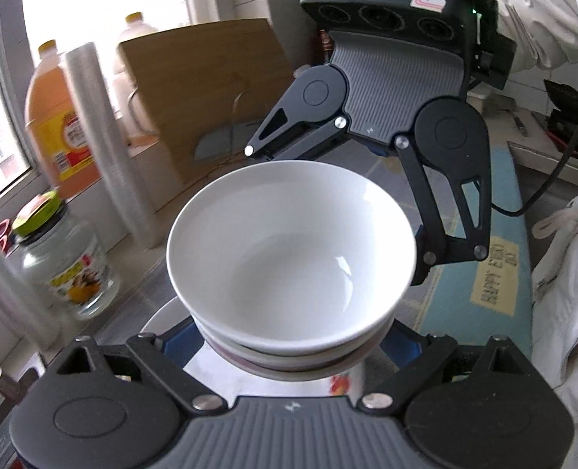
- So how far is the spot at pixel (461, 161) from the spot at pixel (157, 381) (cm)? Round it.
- 14 centimeters
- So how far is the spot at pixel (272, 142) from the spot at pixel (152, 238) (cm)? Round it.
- 30 centimeters
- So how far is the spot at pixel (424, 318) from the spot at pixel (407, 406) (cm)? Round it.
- 20 centimeters
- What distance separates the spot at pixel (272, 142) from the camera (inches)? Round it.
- 6 inches
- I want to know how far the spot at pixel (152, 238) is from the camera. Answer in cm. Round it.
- 38 centimeters
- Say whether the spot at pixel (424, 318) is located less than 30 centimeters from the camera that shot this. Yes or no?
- yes
